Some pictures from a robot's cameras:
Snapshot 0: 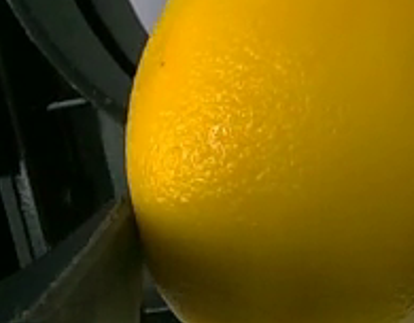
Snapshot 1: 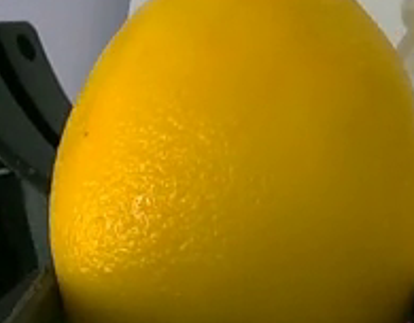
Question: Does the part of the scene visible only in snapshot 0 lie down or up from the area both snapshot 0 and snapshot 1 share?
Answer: Down

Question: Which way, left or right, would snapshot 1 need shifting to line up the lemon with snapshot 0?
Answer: Right

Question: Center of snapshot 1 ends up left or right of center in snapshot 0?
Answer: Right

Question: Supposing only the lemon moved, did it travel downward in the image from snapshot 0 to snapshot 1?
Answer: Yes

